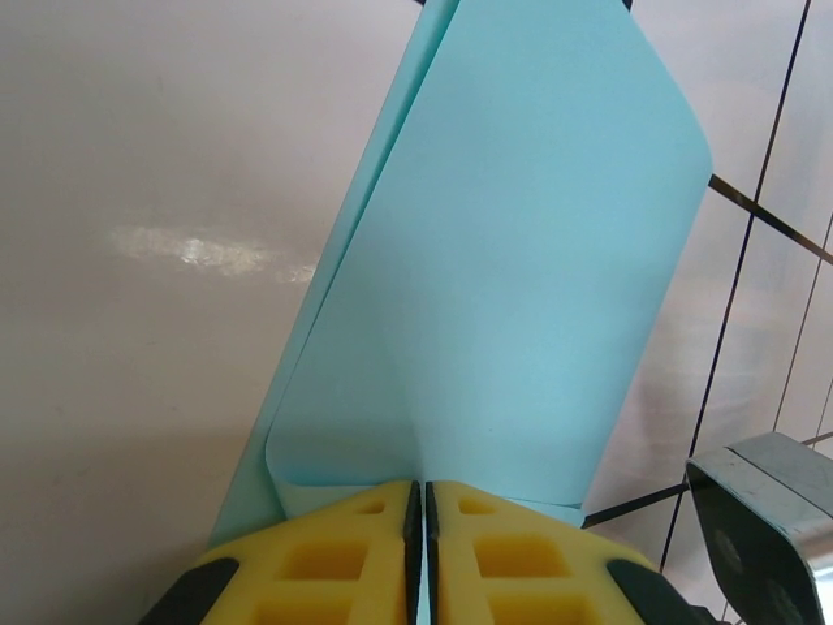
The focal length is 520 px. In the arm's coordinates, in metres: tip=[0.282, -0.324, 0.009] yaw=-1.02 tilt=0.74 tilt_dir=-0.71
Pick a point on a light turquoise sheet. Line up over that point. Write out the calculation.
Light turquoise sheet: pixel (466, 348)
Spot straight below the gripper: (413, 497)
Gap right in the image: about 0.013 m
Gap up in the image: about 0.026 m
Image right, in the arm's axes = (cos(yaw), sin(yaw)) = (cos(-1.02), sin(-1.02)) = (0.523, -0.852)
Image up, in the arm's axes = (-sin(yaw), cos(yaw)) = (0.852, 0.523)
Move = gap right * image right + gap up * image up = 0.013 * (0.523, -0.852) + 0.026 * (0.852, 0.523) = (0.029, 0.003) m
New position = tip + move = (0.282, -0.324) + (0.029, 0.003) = (0.311, -0.321) m
Length of the move = sqrt(0.029^2 + 0.003^2) = 0.029 m
Lined up to begin with (within 0.02 m)? 0.029 >= 0.02, so no
